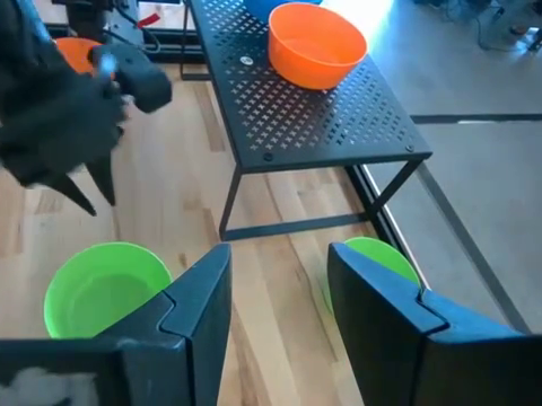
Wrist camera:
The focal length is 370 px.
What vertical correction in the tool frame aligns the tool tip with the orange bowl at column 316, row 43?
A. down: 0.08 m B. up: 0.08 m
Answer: B
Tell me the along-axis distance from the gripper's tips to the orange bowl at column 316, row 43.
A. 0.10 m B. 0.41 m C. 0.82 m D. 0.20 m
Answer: B
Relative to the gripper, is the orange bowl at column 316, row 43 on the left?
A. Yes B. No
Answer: B
